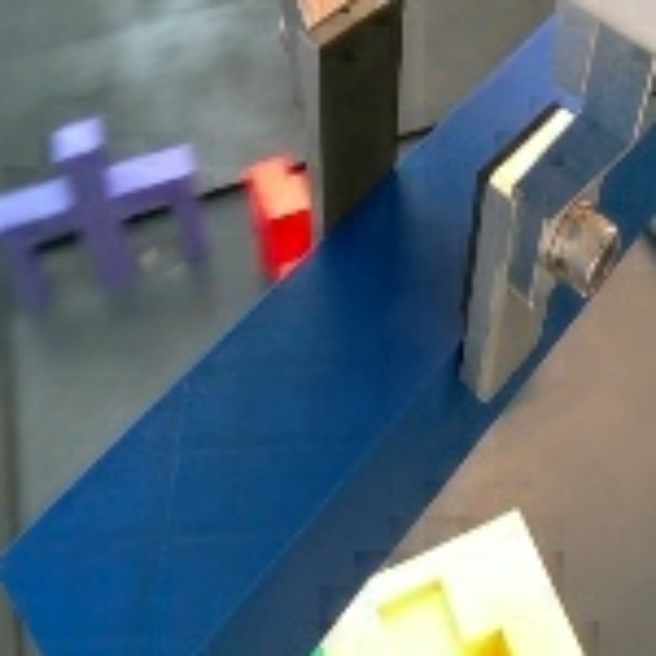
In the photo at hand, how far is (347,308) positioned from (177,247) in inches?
19.19

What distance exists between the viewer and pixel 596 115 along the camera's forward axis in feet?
0.395

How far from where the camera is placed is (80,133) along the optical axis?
0.540m

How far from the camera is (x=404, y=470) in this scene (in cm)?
14.6

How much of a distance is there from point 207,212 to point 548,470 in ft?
1.148

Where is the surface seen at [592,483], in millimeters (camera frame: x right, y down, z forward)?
(188, 82, 470)

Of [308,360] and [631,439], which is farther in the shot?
[631,439]

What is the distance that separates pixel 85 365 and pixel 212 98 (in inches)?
8.53

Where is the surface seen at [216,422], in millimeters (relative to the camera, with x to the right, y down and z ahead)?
(-23, 15, 143)

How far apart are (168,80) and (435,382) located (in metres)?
0.544

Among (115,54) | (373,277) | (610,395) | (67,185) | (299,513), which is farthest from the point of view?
(115,54)

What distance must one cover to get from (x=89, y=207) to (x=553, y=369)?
0.373 m

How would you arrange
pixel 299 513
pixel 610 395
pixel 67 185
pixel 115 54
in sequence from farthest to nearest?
pixel 115 54
pixel 67 185
pixel 610 395
pixel 299 513

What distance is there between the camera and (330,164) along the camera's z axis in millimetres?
161

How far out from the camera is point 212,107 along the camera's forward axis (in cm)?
64.5

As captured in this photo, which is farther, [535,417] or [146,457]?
[535,417]

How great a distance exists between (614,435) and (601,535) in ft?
0.224

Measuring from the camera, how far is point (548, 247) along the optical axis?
0.118 metres

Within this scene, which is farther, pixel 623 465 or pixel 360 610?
pixel 623 465

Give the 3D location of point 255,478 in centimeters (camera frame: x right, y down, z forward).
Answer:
(-1.4, 2.2, 13.5)

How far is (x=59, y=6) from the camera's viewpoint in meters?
0.606

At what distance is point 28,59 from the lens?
0.608 meters

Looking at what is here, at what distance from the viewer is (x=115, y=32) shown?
61.8 centimetres
